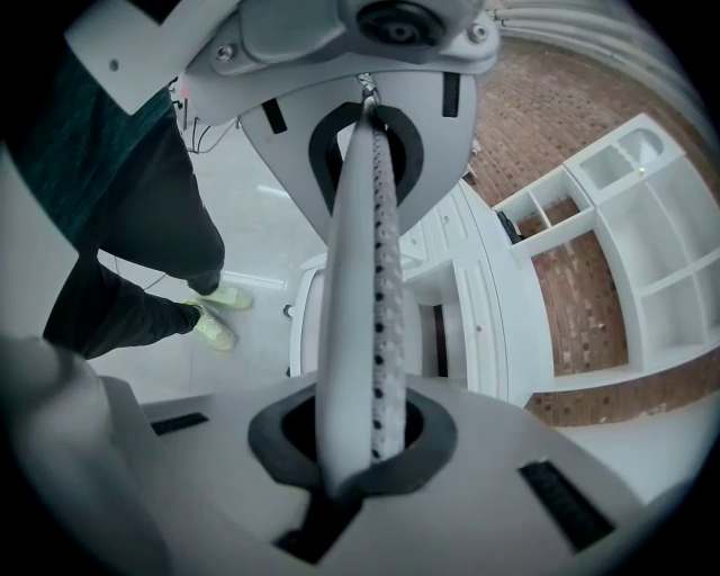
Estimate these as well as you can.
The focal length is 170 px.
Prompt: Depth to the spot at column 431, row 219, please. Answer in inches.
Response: Looks like 31.4 in.

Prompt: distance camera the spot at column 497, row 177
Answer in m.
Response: Its depth is about 1.016 m.

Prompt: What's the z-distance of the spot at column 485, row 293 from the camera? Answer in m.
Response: 0.514 m from the camera.

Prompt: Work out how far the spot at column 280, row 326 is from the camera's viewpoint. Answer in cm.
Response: It's roughly 78.2 cm from the lens.

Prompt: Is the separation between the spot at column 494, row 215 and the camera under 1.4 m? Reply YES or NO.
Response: YES

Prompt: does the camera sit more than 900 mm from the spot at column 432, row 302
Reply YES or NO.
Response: YES

